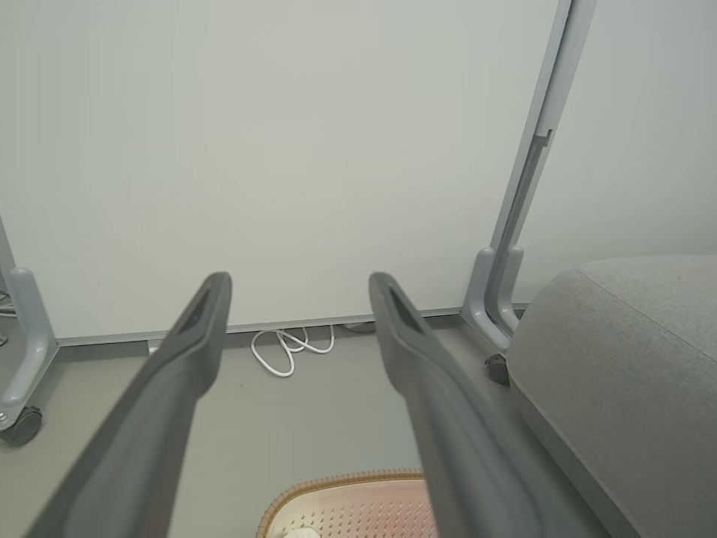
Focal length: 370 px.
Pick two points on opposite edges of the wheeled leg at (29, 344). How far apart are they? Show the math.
Physical size ≈ 27.2 cm
Edges: (16, 444), (37, 286)
Size in the image = sqrt((37 - 16)^2 + (444 - 286)^2) = 159 px
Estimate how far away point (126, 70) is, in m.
0.539
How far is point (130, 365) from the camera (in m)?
0.773
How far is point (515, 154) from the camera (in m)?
0.735
